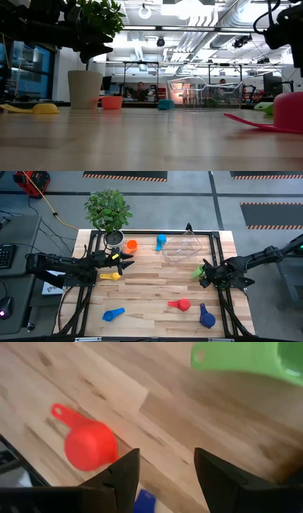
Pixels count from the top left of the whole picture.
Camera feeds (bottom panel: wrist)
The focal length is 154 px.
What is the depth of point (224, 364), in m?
0.141
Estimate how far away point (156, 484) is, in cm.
23.6
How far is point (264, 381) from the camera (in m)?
0.157
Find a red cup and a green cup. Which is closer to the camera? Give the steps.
Red cup: pixel (90, 444), depth ≈ 21.4 cm
Green cup: pixel (246, 359), depth ≈ 13.1 cm
Depths: 13.1 < 21.4
Closer: green cup
